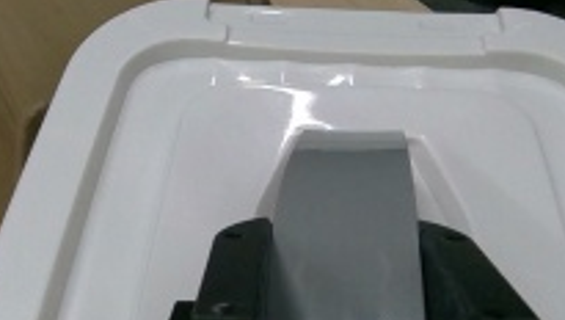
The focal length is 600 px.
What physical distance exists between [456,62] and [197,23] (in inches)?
3.10

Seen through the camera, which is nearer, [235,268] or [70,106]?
[235,268]

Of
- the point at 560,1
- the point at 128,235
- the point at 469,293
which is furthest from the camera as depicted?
the point at 560,1

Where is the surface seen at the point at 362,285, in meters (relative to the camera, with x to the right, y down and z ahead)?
(0.012, 0.018, 0.087)

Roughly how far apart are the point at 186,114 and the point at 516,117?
0.094 m

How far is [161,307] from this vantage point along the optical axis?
0.126 meters

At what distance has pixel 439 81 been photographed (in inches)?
7.15

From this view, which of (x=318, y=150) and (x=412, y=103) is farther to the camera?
(x=412, y=103)

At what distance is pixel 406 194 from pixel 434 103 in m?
0.084

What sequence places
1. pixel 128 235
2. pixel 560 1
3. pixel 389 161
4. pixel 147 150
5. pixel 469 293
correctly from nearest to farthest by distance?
1. pixel 469 293
2. pixel 389 161
3. pixel 128 235
4. pixel 147 150
5. pixel 560 1

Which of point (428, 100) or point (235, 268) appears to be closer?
point (235, 268)

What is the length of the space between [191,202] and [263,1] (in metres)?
0.159

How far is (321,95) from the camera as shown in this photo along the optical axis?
0.178 meters

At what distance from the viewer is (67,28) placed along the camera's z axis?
0.387 meters

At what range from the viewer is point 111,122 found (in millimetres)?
166

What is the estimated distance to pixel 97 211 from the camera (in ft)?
0.478

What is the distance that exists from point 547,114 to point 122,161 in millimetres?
120

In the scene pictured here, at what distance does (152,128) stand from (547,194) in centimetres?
10.7

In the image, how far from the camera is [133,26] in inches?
7.28

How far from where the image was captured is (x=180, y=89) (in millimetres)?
178

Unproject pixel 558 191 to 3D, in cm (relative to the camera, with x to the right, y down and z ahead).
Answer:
(7.2, 0.8, 15.6)

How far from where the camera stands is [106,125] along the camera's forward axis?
162 mm

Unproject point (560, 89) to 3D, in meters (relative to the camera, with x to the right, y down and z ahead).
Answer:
(0.082, -0.020, 0.180)
